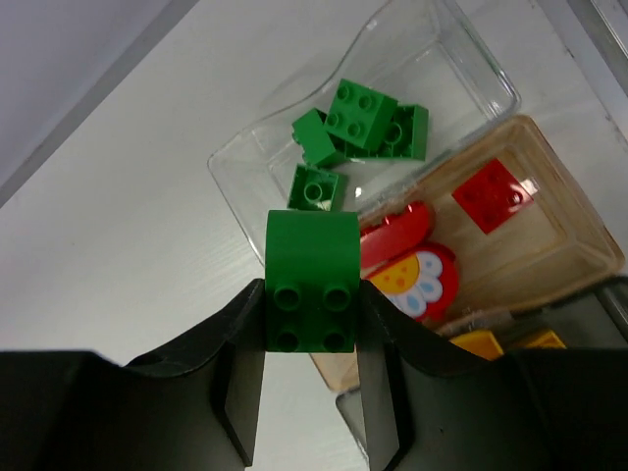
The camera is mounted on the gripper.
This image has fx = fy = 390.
direct distance the green brick at <312, 260>–point <589, 337> ... 195 mm.
direct distance point <524, 290>–point <525, 421> ... 229 mm.
direct distance point <288, 17>–point <73, 150> ... 257 mm.
direct distance point <147, 197>–point <244, 195> ... 105 mm.
which nearer the green brick at <312, 260> or point <288, 17> ... The green brick at <312, 260>.
measured depth of point <524, 290> ... 232 mm.
camera-to-point <244, 195> distance ... 308 mm.
distance from camera to point <589, 337> ... 222 mm.
